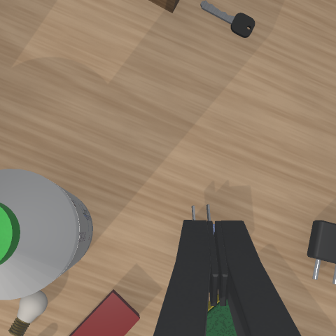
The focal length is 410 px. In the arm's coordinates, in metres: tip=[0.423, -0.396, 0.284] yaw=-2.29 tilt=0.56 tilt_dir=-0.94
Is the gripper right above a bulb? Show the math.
Bulb: pixel (28, 312)
Spot straight below the gripper: (158, 229)
Gap right in the image ≈ -0.098 m
Gap up in the image ≈ -0.062 m
Image right, in the arm's axes = (cos(yaw), sin(yaw)) = (cos(-2.29), sin(-2.29)) = (-0.659, -0.752)
Image up, in the arm's axes = (-sin(yaw), cos(yaw)) = (0.752, -0.659)
Move = gap right × image right + gap up × image up = -0.098 × (-0.659, -0.752) + (-0.062) × (0.752, -0.659) = (0.018, 0.115) m
Target = tip + move = (0.423, -0.396) + (0.018, 0.115) = (0.441, -0.281) m
Distance to move = √(0.018² + 0.115²) = 0.116 m
Lined up (within 0.02 m)? 0.116 ≥ 0.02, so no
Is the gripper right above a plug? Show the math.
Plug: pixel (331, 246)
Spot straight below the gripper: (158, 229)
Gap right in the image ≈ 0.148 m
Gap up in the image ≈ -0.013 m
Image right, in the arm's axes = (cos(yaw), sin(yaw)) = (cos(-2.29), sin(-2.29)) = (-0.659, -0.752)
Image up, in the arm's axes = (-sin(yaw), cos(yaw)) = (0.752, -0.659)
Move = gap right × image right + gap up × image up = 0.148 × (-0.659, -0.752) + (-0.013) × (0.752, -0.659) = (-0.107, -0.103) m
Target = tip + move = (0.423, -0.396) + (-0.107, -0.103) = (0.316, -0.499) m
Distance to move = √((-0.107)² + (-0.103)²) = 0.149 m
Lined up (within 0.02 m)? 0.149 ≥ 0.02, so no
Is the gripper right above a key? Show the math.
Key: pixel (235, 21)
Spot straight below the gripper: (158, 229)
Gap right in the image ≈ 0.068 m
Gap up in the image ≈ 0.192 m
Image right, in the arm's axes = (cos(yaw), sin(yaw)) = (cos(-2.29), sin(-2.29)) = (-0.659, -0.752)
Image up, in the arm's axes = (-sin(yaw), cos(yaw)) = (0.752, -0.659)
Move = gap right × image right + gap up × image up = 0.068 × (-0.659, -0.752) + 0.192 × (0.752, -0.659) = (0.100, -0.178) m
Target = tip + move = (0.423, -0.396) + (0.100, -0.178) = (0.523, -0.574) m
Distance to move = √(0.100² + (-0.178)²) = 0.204 m
Lined up (within 0.02 m)? 0.204 ≥ 0.02, so no
